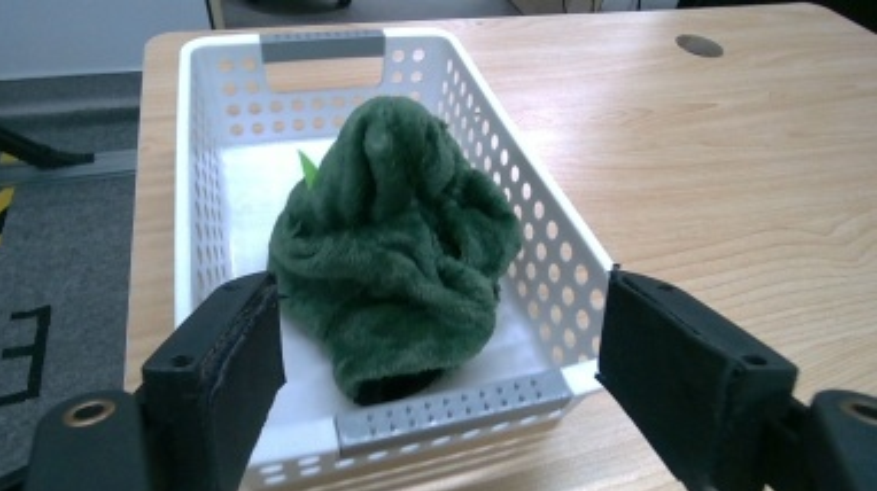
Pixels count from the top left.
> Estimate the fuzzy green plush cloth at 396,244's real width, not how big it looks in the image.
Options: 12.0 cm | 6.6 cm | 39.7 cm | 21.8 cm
12.0 cm
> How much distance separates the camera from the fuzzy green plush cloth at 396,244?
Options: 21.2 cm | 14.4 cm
21.2 cm
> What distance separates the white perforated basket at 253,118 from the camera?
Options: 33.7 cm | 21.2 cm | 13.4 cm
33.7 cm
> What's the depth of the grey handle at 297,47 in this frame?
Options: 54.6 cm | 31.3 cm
31.3 cm
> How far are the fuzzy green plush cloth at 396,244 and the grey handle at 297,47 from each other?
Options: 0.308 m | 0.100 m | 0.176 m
0.176 m
